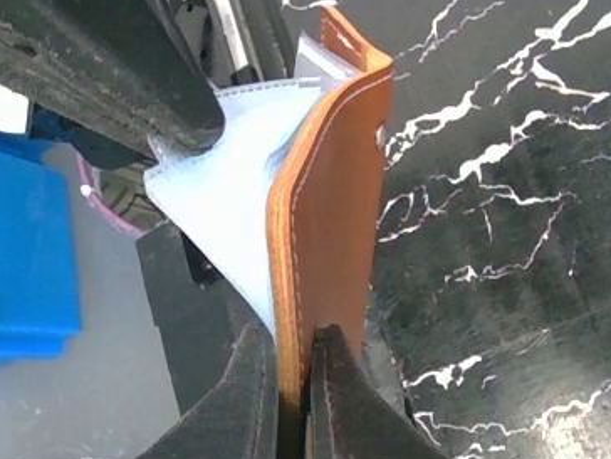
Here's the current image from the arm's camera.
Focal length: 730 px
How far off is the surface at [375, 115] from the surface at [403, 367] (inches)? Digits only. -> 9.7
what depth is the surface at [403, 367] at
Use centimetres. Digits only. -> 38.5
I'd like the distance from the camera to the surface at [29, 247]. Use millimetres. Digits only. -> 504
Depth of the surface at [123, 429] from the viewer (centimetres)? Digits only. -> 48.5
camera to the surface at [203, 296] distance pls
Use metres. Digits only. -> 0.467
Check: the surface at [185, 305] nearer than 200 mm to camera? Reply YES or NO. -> NO.
